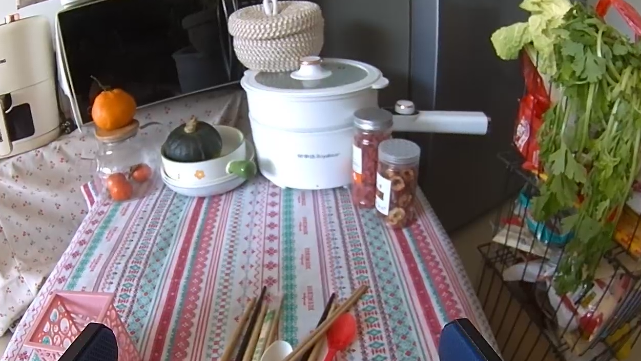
From the red spoon at <343, 332> to the white spoon at <280, 350> it is 7.3 centimetres.
For the red spoon at <343, 332> versus the green squash, closer to the camera is the red spoon.
